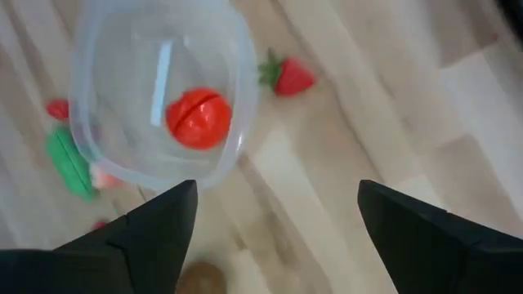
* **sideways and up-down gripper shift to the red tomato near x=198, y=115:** 0.059 m to the left / 0.006 m up
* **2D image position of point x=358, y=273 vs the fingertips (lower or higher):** lower
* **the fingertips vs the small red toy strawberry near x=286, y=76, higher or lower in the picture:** lower
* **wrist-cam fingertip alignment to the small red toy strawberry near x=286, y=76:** 0.012 m to the right / 0.032 m up
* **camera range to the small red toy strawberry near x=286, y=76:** 0.235 m
